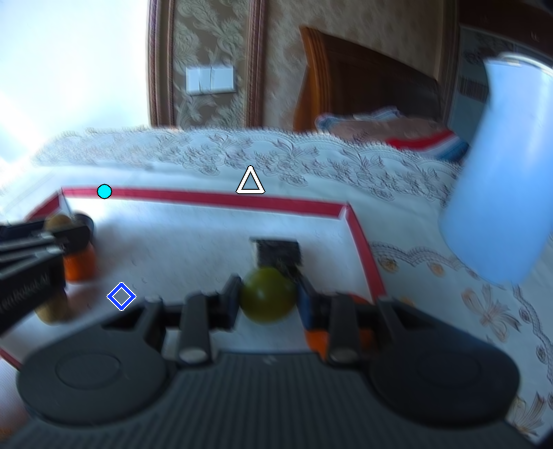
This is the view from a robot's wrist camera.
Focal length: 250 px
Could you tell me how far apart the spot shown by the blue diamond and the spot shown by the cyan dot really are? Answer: About 126 millimeters.
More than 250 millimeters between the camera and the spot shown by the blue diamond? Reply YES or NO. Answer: NO.
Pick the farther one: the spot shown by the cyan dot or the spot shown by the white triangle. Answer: The spot shown by the white triangle.
